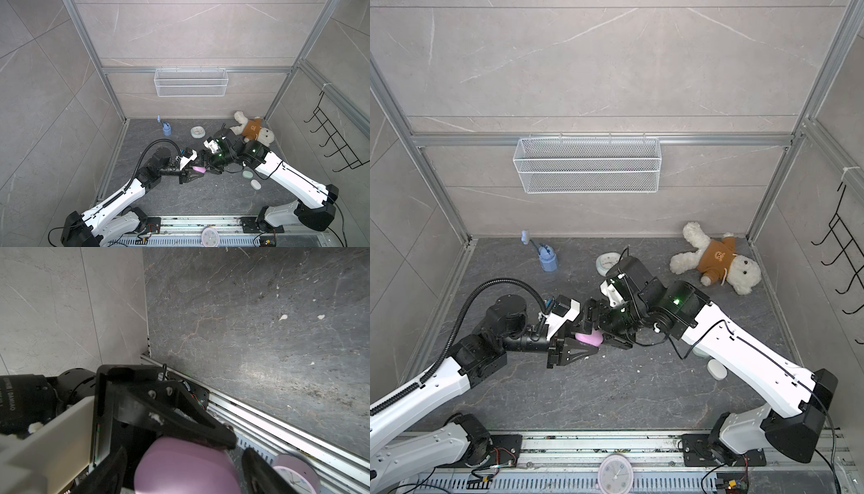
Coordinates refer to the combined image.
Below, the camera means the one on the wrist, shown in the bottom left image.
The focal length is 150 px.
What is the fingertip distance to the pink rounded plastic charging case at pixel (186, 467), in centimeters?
The gap is 1.5 cm.
